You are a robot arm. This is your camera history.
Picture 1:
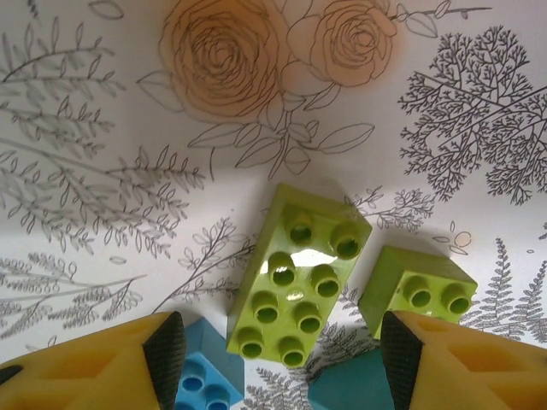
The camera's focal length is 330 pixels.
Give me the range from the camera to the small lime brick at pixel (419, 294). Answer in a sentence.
I'd say 12.2 cm.
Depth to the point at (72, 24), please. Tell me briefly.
Roughly 9.7 cm.
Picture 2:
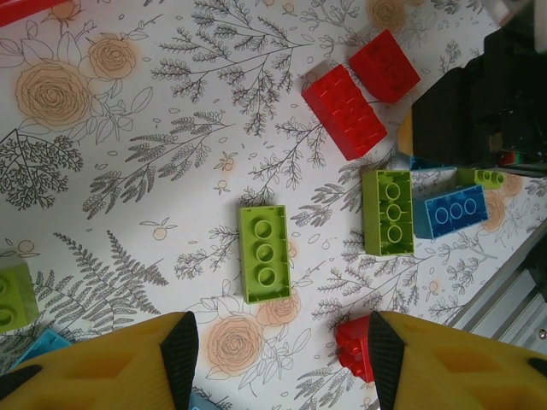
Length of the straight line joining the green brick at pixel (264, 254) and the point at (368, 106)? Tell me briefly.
13.2 cm or so.
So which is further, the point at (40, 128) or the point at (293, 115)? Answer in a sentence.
It would be the point at (293, 115).
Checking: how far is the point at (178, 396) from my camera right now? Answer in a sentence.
The depth is 7.9 cm.
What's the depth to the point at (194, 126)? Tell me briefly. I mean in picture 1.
Approximately 11.1 cm.
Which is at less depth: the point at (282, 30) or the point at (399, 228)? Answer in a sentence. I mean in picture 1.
That would be the point at (282, 30).
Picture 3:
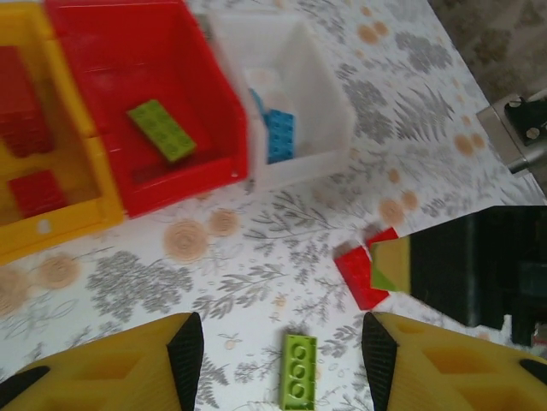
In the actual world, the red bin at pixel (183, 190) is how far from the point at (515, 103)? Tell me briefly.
Best guess: 24.7 cm.
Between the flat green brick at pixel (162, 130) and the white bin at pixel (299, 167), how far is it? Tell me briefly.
~14.1 cm
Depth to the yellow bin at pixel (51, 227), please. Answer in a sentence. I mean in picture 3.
It's about 24.7 cm away.
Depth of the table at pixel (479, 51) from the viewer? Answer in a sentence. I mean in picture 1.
It's 11.1 cm away.
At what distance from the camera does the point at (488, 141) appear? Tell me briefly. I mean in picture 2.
17.8 cm, roughly.
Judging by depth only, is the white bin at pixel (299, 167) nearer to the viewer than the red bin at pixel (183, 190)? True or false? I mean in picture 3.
False
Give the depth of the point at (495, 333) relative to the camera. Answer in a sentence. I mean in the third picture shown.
The depth is 42.8 cm.
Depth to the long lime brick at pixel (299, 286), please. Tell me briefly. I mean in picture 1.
Close to 11.5 cm.
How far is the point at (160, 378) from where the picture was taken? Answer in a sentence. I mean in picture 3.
The camera is 6.5 cm from the point at (160, 378).
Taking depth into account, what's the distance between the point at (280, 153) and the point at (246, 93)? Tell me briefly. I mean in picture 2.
About 4.9 cm, straight-line.
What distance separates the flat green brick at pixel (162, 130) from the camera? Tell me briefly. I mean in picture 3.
Close to 32.3 cm.
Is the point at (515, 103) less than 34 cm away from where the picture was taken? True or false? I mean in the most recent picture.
True
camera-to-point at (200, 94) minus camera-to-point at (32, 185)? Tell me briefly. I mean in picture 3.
Roughly 6.9 cm farther from the camera.
